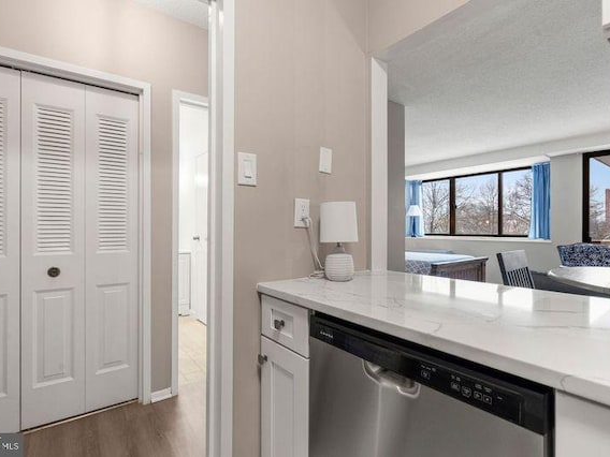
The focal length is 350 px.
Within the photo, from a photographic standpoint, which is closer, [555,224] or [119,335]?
[119,335]

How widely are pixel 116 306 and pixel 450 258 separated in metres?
4.46

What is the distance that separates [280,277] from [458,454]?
2.84 feet

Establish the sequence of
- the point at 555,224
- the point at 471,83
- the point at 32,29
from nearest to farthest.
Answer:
the point at 32,29 < the point at 471,83 < the point at 555,224

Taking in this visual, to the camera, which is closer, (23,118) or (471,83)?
(23,118)

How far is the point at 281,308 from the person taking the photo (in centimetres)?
124

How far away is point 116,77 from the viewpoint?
79.8 inches

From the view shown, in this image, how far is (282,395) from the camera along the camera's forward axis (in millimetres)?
1214

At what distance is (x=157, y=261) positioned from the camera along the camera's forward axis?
2217 mm

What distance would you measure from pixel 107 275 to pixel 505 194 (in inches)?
270

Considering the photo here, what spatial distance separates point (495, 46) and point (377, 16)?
1.39 m

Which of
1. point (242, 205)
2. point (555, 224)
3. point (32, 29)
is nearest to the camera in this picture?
point (242, 205)

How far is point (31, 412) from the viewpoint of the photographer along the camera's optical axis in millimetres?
1846

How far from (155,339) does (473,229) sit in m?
6.54

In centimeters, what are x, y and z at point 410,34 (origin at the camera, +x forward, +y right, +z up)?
(152, 46, 84)

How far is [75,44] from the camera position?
1909 millimetres

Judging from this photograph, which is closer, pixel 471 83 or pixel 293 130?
pixel 293 130

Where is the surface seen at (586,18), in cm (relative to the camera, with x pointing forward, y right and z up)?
(224, 177, 132)

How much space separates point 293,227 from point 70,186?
1417 millimetres

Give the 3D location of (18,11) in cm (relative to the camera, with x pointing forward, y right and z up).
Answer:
(175, -149, 113)

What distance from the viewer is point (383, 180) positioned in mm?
1766

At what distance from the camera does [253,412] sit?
1335 mm

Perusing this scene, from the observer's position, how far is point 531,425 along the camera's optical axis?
2.02 feet
